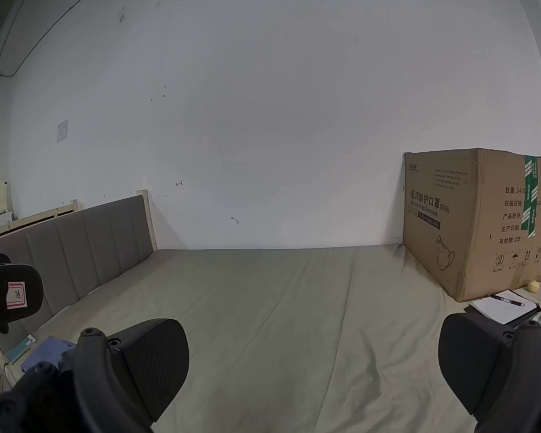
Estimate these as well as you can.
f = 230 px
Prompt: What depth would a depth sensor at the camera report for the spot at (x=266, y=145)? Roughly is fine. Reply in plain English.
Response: 1.12 metres, roughly.

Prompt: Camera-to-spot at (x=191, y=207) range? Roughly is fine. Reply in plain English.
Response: It's about 1.28 metres away.

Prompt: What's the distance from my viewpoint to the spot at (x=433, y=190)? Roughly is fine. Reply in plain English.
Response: Estimated at 0.71 metres.

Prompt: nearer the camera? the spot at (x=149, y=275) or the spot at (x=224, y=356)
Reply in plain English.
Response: The spot at (x=224, y=356) is nearer the lens.

